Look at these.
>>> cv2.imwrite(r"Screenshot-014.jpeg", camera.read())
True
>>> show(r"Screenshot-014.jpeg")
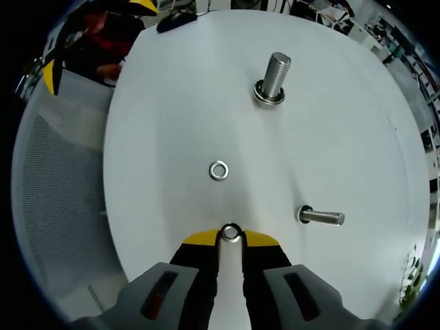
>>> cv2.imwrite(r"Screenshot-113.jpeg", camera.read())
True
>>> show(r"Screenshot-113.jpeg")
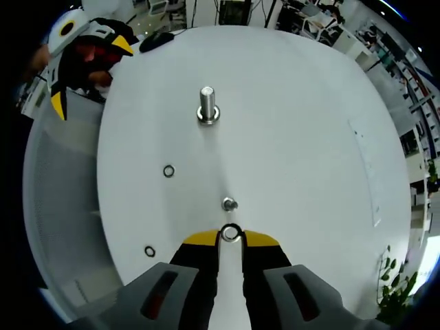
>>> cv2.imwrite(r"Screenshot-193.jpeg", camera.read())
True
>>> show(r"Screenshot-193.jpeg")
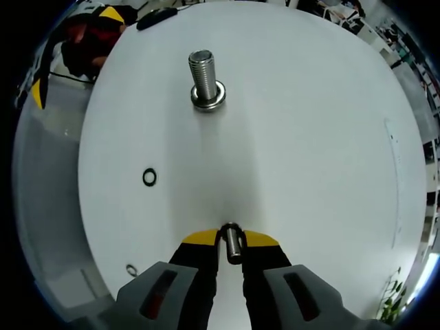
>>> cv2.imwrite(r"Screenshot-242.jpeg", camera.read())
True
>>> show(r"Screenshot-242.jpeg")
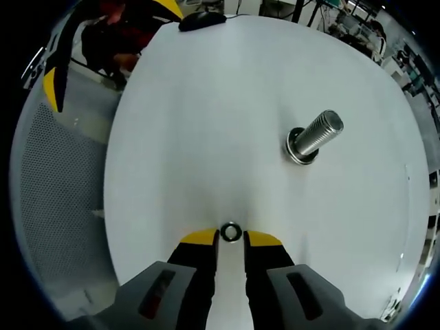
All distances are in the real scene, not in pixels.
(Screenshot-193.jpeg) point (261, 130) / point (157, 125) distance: 114mm
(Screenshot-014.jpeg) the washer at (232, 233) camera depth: 125mm
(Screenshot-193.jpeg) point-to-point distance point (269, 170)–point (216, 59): 162mm
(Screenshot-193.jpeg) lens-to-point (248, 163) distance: 139mm
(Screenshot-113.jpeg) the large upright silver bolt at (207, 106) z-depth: 179mm
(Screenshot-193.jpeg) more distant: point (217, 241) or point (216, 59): point (216, 59)
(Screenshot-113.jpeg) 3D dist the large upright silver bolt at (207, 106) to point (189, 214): 149mm
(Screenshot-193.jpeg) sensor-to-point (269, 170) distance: 138mm
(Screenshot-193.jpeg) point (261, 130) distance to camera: 144mm
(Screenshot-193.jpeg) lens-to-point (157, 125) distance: 146mm
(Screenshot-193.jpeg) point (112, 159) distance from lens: 142mm
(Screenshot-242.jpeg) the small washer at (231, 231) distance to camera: 121mm
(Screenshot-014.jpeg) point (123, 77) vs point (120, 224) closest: point (120, 224)
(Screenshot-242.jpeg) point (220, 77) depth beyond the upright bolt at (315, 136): 70mm
